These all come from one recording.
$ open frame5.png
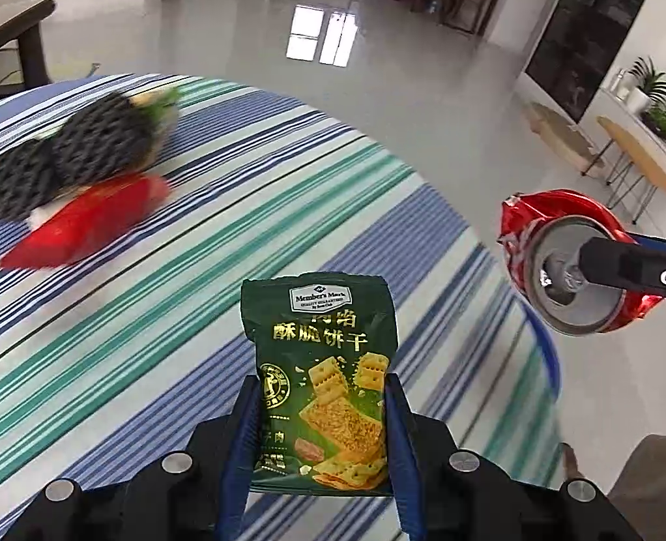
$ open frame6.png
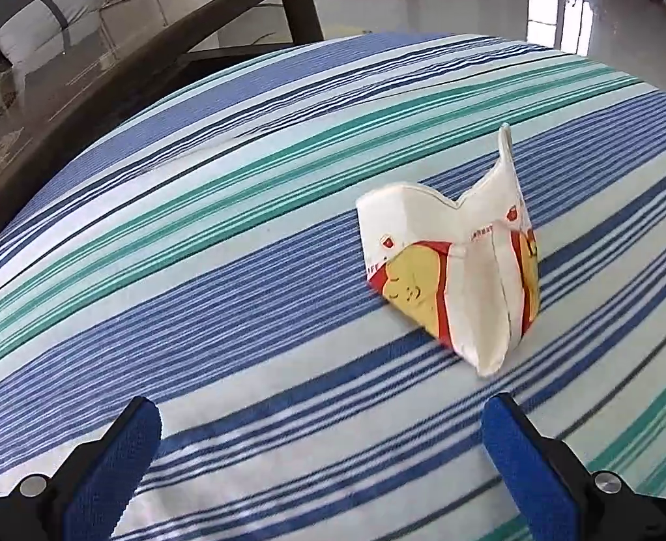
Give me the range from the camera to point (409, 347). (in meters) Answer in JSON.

{"answer_m": 0.13}

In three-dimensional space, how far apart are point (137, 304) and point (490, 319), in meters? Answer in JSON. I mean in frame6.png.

{"answer_m": 0.14}

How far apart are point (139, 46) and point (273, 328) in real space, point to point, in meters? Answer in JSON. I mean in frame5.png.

{"answer_m": 1.98}

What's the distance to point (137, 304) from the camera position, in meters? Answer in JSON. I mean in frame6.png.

{"answer_m": 0.16}

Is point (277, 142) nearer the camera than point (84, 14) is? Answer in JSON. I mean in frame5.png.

{"answer": true}

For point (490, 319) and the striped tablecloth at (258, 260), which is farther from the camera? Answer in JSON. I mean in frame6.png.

{"answer": "striped tablecloth at (258, 260)"}

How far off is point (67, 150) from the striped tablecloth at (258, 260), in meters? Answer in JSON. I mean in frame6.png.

{"answer_m": 0.26}

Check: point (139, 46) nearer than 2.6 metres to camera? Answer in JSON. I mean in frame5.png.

{"answer": true}

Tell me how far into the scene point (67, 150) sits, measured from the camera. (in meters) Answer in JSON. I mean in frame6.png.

{"answer_m": 0.29}

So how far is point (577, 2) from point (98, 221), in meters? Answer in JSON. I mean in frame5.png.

{"answer_m": 3.04}

